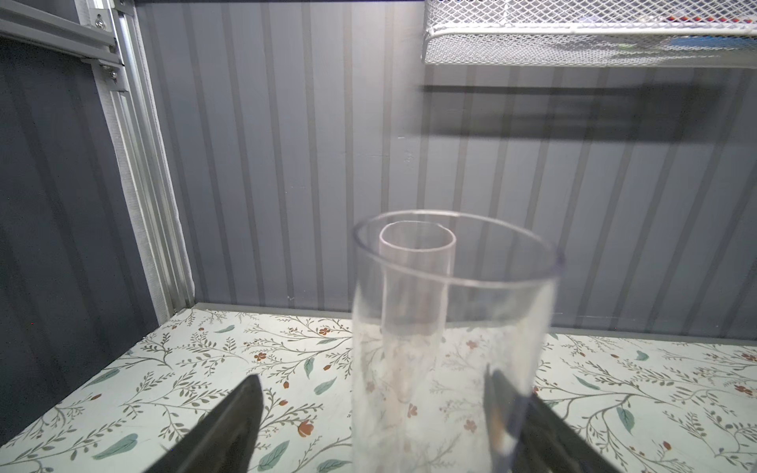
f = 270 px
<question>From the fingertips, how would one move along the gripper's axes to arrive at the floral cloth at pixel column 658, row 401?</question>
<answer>To get to the floral cloth: 32.8 cm right, 21.0 cm down and 12.9 cm forward.</answer>
